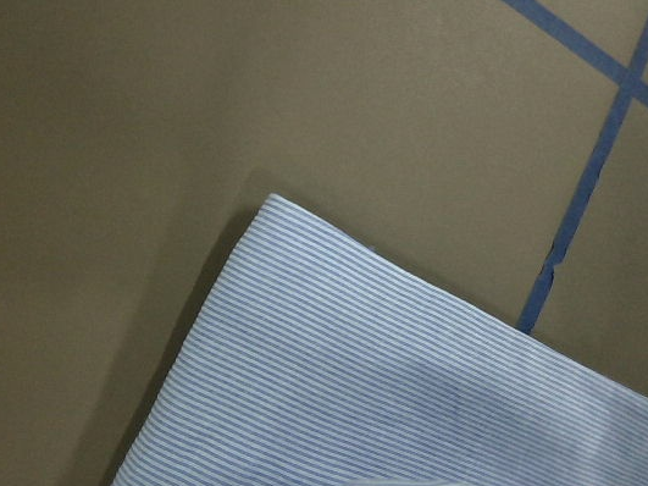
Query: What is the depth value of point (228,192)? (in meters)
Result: around 0.231 m
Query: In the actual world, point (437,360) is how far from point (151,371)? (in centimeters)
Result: around 11.9 cm
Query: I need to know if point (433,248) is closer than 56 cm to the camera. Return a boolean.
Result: true
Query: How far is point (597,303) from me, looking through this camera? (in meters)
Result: around 0.295 m
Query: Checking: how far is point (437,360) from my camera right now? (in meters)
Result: around 0.246 m
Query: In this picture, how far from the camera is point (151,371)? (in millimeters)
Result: around 225 mm
